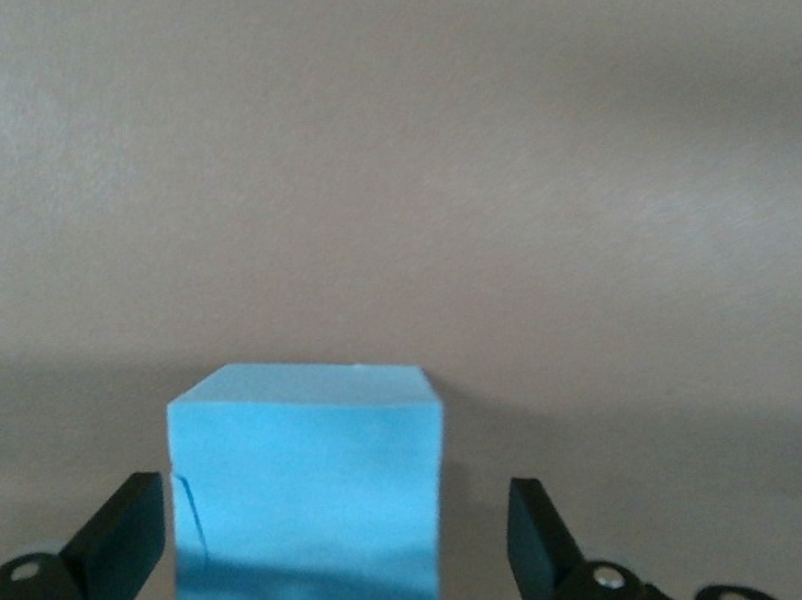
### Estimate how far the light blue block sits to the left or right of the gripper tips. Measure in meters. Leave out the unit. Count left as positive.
+0.004

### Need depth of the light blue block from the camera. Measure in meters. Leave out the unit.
0.126

